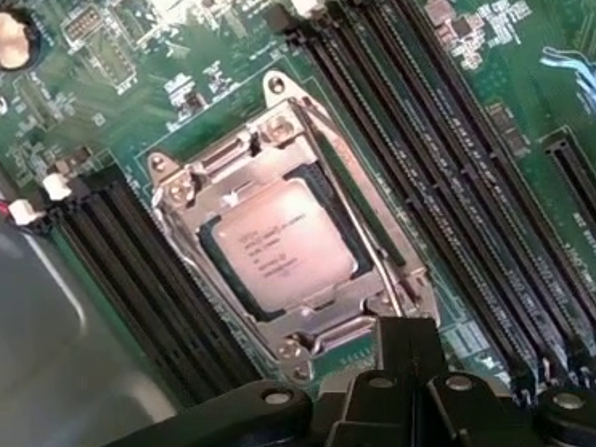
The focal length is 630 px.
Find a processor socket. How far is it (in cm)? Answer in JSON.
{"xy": [278, 214], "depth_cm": 21.5}
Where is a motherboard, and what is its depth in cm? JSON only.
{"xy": [503, 61], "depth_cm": 19.0}
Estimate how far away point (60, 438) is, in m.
0.22
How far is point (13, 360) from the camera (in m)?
0.22
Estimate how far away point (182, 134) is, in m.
0.23
